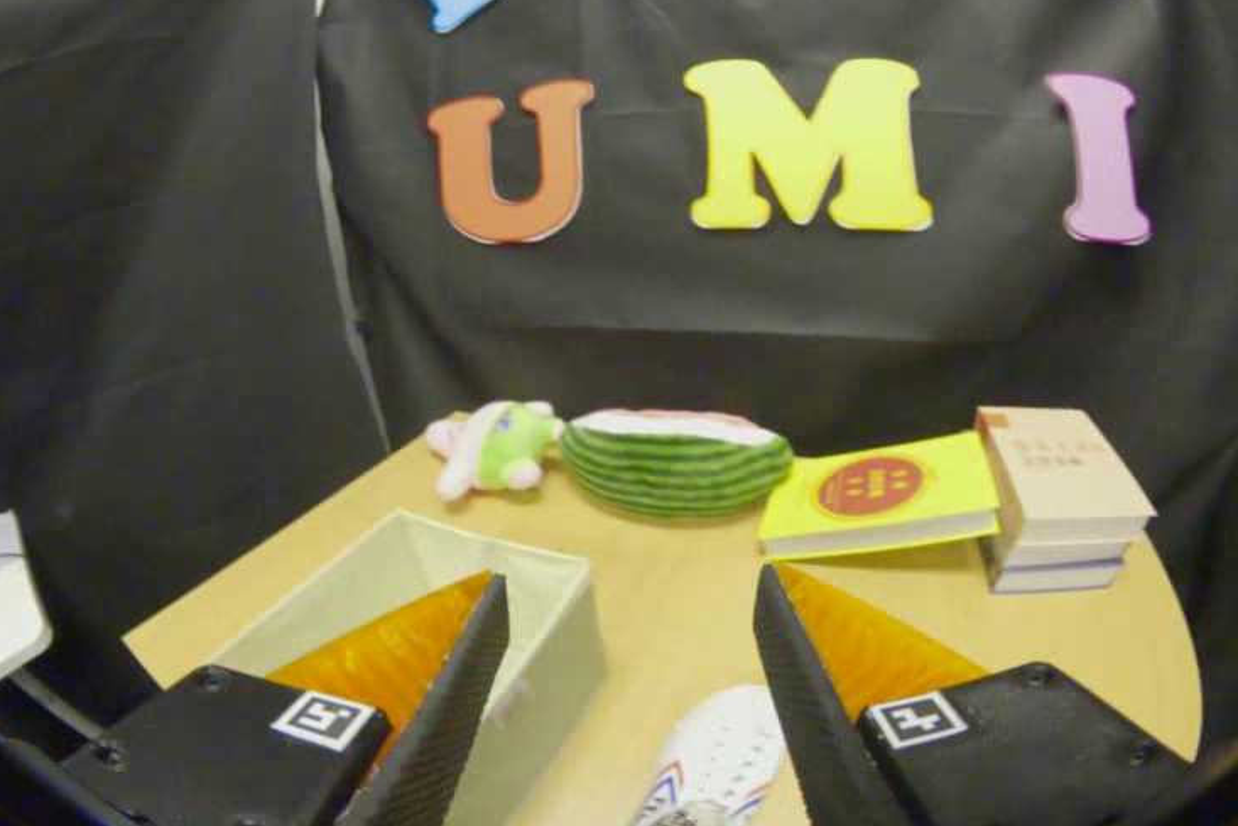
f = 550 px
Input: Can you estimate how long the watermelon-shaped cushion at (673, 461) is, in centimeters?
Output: Looks like 28.1 cm.
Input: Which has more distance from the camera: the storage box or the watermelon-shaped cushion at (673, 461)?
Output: It's the watermelon-shaped cushion.
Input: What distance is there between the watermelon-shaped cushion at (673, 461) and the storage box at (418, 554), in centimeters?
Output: That's roughly 30.5 cm.
